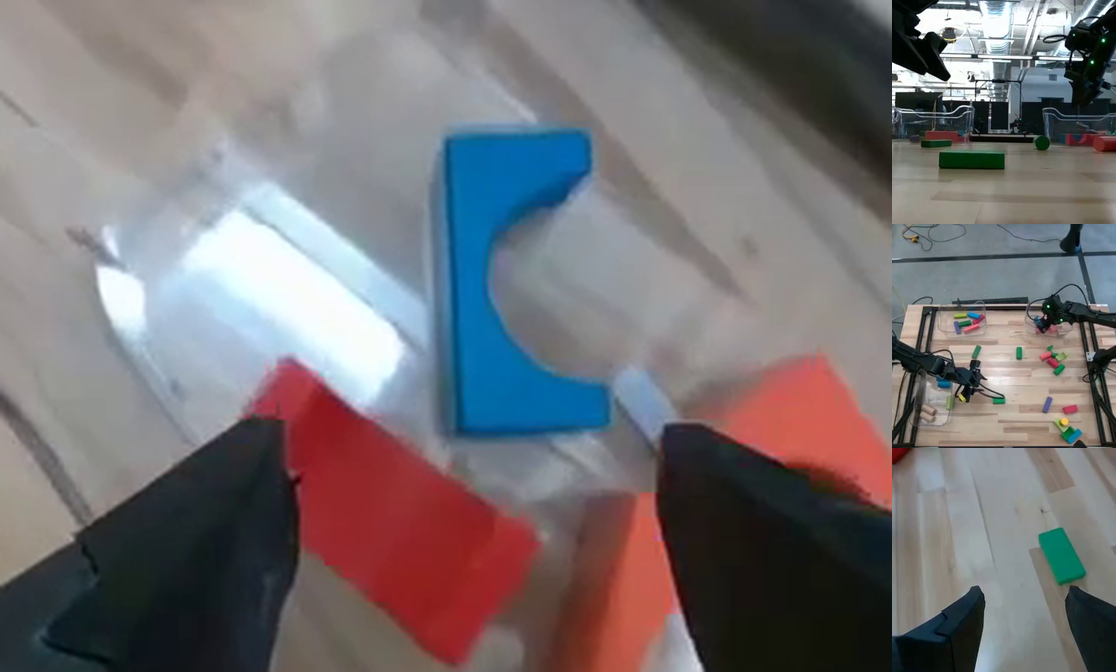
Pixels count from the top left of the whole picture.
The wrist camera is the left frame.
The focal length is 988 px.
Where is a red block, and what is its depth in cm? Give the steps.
Location: (390, 511)
Opposite edges: (332, 570), (416, 451)
Apparent span = √((416 − 332)² + (570 − 451)²) = 146 px
Actual span ≈ 2.8 cm
Depth = focal length × actual span / apparent span = 988 × 2.8 / 146 = 18.9 cm
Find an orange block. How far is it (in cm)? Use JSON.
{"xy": [615, 651], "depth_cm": 18.2}
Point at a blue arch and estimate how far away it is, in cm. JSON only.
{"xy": [477, 317], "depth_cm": 19.6}
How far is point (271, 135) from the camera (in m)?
0.234
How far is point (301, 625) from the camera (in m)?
0.213
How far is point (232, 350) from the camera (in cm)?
22.4
